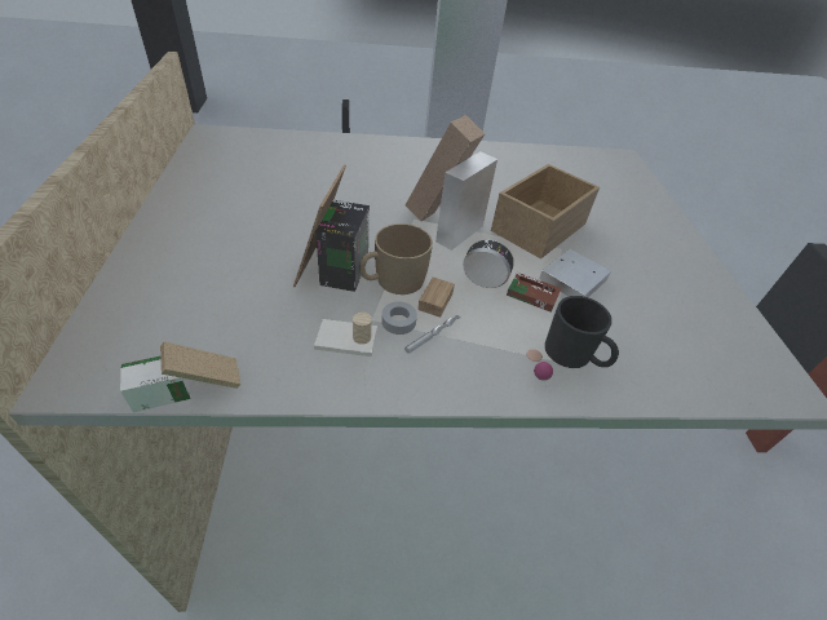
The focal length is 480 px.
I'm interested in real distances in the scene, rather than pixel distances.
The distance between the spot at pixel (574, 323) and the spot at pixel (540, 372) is 12.2 centimetres.
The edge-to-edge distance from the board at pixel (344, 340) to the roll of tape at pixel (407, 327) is 1.2 centimetres.
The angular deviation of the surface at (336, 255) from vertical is 0°.
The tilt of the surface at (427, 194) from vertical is 0°.
